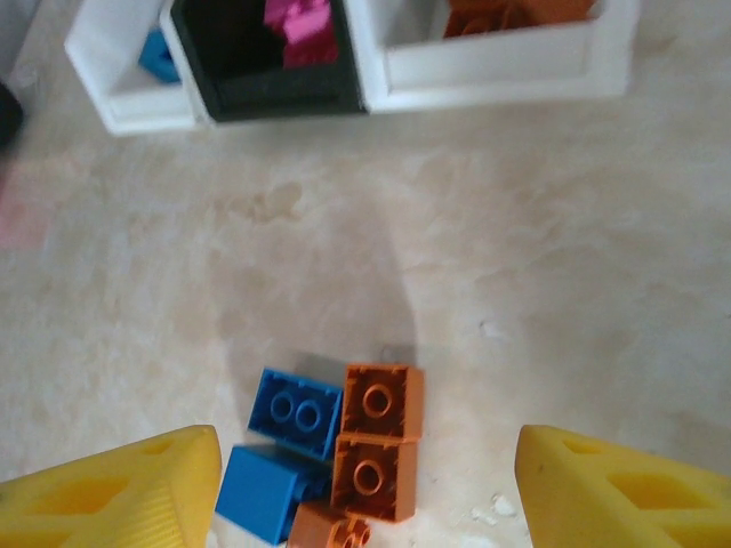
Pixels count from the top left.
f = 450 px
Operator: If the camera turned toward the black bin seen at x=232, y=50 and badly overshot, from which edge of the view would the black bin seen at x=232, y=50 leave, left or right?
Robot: right
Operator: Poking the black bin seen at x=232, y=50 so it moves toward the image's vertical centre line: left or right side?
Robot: left
